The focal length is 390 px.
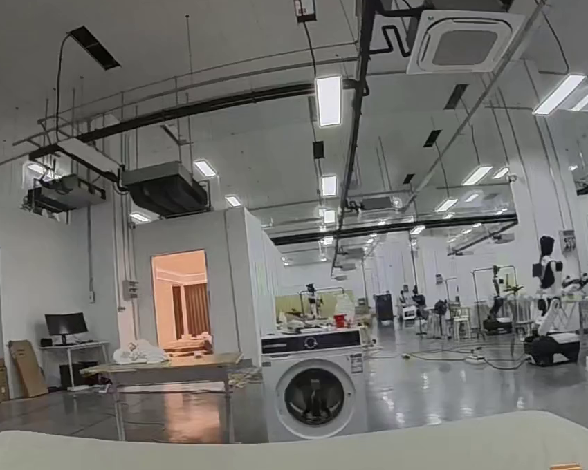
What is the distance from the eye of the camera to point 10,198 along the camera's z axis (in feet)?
23.38

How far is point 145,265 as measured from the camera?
7.49 m

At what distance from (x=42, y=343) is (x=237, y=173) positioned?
6345 mm

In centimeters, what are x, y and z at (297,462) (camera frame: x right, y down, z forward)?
(2.5, 59.6, 92.3)

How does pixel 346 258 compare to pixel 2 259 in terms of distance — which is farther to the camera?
pixel 346 258

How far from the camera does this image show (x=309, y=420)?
7.216ft

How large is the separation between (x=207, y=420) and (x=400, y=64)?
6929mm

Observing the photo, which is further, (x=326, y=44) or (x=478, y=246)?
(x=478, y=246)

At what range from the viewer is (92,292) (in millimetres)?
6670

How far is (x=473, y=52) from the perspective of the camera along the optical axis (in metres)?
3.61

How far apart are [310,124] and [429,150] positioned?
141.19 inches

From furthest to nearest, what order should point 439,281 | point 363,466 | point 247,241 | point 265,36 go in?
point 439,281 → point 247,241 → point 265,36 → point 363,466

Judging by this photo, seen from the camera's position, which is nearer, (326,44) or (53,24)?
(53,24)

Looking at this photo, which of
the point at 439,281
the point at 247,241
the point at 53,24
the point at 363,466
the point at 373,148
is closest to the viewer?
the point at 363,466

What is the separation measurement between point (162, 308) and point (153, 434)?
15.425 feet

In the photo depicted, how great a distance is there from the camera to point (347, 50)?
6.60m

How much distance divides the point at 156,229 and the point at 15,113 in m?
3.83

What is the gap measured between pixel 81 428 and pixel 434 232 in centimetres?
813.1

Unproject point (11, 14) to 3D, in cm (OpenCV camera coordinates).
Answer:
(-371.9, -333.5, 403.8)

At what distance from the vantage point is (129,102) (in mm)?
6783

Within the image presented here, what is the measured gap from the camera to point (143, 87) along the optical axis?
6.69 metres

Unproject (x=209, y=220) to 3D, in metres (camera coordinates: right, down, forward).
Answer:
(-1.639, -0.310, 7.626)

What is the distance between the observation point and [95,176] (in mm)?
7058
